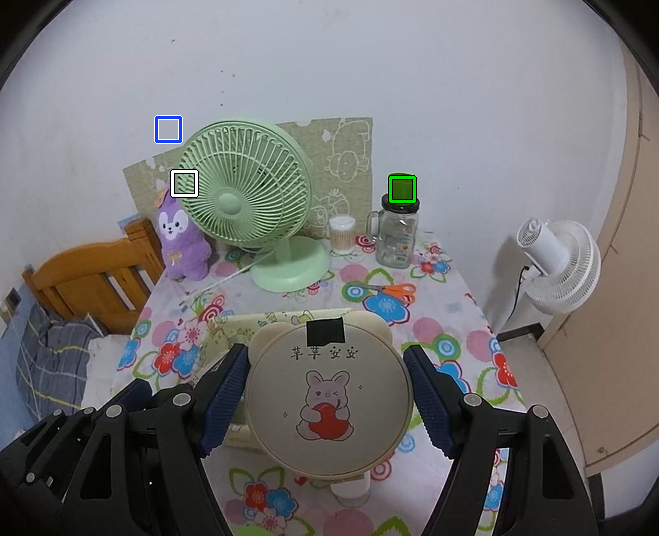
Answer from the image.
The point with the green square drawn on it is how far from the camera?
406mm.
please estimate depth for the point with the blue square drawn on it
397mm.
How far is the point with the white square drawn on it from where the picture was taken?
307mm.
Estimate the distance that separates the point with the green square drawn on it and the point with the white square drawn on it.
352mm.
